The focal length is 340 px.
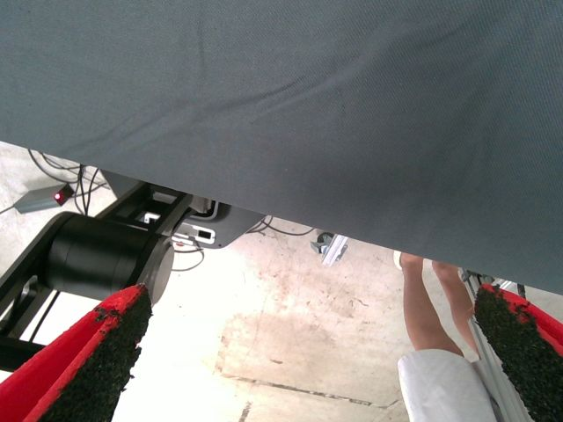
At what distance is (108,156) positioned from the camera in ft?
0.695

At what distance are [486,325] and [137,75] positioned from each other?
0.624ft

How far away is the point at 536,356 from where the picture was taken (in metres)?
0.073

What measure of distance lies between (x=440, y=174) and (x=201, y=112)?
0.142 meters

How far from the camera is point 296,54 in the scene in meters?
0.165

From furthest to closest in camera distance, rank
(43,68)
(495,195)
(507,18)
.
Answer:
(495,195)
(43,68)
(507,18)

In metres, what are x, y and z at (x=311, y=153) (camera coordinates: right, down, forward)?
(0.016, -0.038, 0.199)

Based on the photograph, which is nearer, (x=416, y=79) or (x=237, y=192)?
(x=416, y=79)

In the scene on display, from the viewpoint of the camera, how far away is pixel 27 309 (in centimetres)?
43.7

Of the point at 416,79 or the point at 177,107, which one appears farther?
the point at 177,107

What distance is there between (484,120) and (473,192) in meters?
0.047

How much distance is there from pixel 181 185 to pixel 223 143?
0.044m

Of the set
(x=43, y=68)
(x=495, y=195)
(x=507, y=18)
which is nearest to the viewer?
(x=507, y=18)

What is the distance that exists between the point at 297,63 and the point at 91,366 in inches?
6.05

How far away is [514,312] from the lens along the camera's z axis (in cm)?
8.1

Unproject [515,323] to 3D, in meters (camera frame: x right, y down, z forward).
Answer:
(0.055, 0.025, 0.080)

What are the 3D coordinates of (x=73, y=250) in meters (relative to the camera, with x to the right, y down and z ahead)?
(-0.280, 0.043, 0.446)

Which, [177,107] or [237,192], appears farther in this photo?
[237,192]

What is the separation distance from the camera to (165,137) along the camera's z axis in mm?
200

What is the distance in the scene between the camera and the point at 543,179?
0.195m

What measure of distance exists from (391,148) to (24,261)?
0.430 metres

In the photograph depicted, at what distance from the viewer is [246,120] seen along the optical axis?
18.9 cm

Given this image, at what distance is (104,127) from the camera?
0.199m
